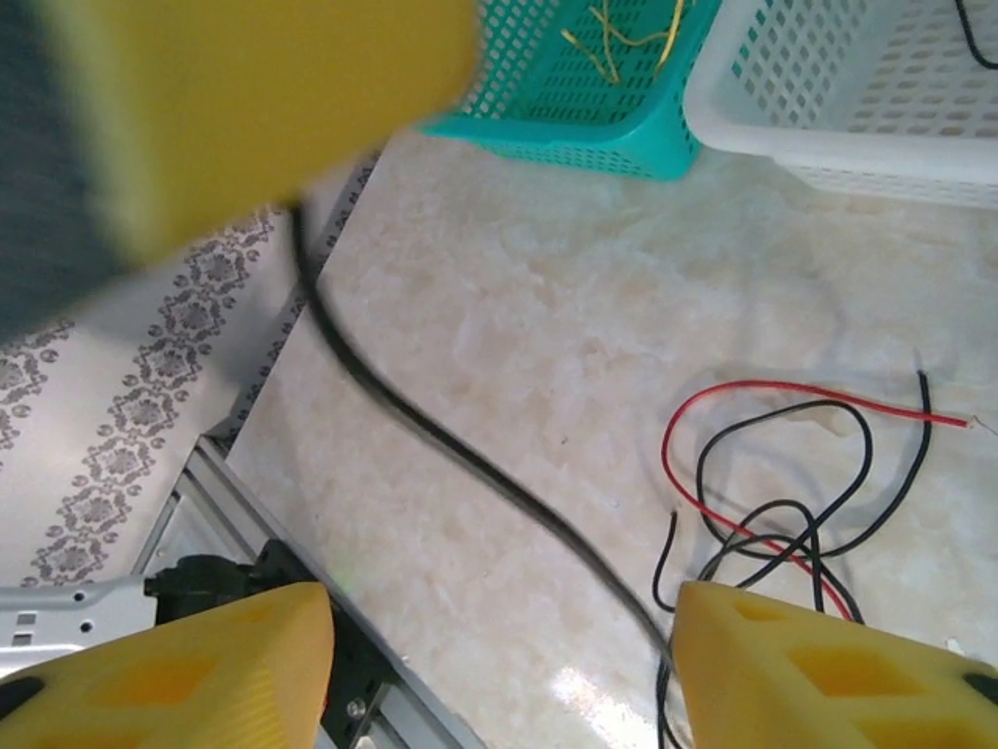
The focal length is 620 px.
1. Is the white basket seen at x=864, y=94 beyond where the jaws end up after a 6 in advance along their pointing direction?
Yes
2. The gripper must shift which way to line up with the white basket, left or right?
Right
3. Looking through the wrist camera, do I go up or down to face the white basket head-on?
Up
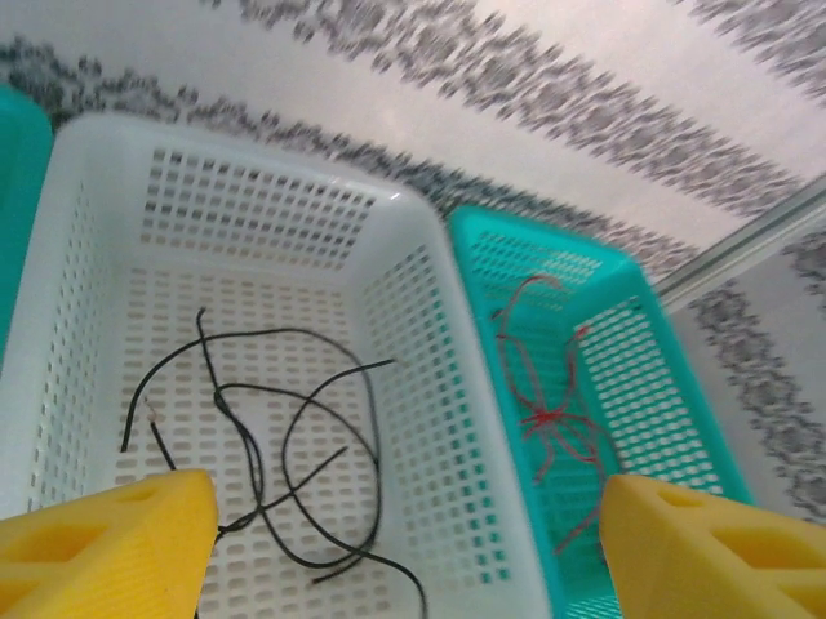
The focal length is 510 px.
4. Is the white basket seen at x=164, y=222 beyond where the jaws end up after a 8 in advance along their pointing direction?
Yes
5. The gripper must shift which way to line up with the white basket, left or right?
Left
